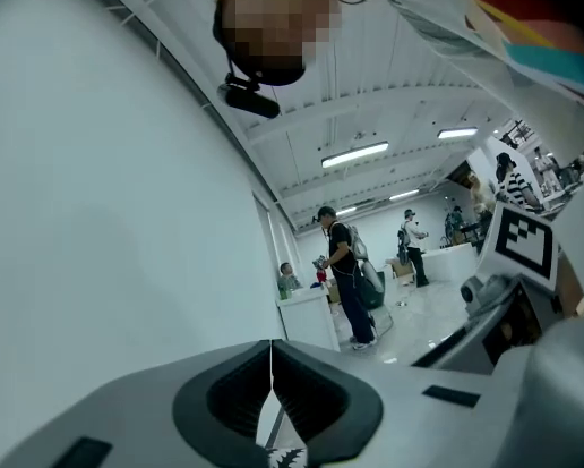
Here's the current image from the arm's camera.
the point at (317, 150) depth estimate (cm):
285
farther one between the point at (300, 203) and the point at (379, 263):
point at (379, 263)
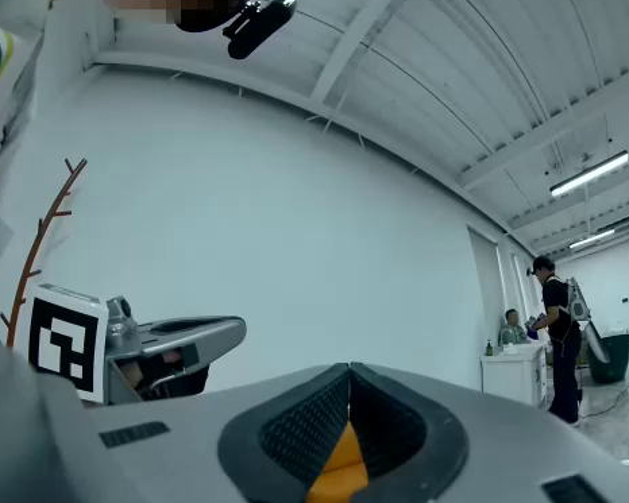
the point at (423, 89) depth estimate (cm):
128
